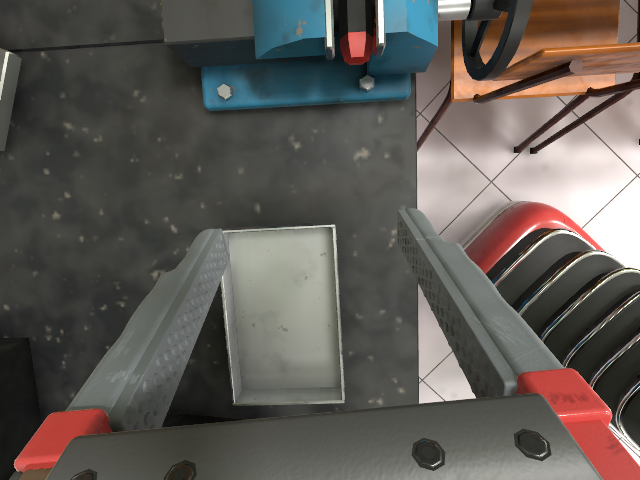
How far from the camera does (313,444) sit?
2.18 inches

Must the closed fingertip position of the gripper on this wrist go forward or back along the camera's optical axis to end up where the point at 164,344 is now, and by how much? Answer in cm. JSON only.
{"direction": "back", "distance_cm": 7.0}

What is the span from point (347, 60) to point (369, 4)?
49mm

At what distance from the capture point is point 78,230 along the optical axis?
45.9cm

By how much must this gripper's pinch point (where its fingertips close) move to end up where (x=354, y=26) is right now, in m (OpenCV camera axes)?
(0.034, -0.183, 0.140)

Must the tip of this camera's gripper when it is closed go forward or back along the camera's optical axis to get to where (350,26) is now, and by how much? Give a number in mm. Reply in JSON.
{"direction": "forward", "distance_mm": 140}

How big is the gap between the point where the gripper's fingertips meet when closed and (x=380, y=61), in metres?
0.267

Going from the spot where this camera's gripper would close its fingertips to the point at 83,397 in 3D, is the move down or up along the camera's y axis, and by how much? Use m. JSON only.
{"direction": "down", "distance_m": 0.038}

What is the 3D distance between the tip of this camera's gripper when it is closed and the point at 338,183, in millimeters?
276

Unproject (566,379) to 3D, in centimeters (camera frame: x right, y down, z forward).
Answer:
(4.9, 2.8, 7.1)

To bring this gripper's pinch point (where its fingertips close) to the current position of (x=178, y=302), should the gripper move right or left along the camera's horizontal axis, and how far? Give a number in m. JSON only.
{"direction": "left", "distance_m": 0.041}

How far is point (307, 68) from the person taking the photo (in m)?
0.401

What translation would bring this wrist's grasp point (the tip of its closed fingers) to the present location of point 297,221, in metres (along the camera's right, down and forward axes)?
(-0.024, -0.021, 0.275)

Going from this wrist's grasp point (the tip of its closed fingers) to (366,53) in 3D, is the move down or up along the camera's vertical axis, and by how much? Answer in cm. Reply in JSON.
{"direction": "up", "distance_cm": 16.4}

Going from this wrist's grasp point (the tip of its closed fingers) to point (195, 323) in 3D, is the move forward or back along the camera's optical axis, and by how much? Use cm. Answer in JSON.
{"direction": "back", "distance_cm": 4.8}

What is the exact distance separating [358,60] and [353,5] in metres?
0.043

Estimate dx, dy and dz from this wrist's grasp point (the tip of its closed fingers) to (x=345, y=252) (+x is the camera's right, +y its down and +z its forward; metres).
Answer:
(0.036, 0.018, 0.277)

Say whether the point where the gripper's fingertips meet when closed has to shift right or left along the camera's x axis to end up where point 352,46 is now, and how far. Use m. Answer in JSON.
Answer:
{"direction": "right", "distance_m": 0.033}

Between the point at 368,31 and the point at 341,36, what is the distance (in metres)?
0.024

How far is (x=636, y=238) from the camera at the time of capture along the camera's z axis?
1259 millimetres
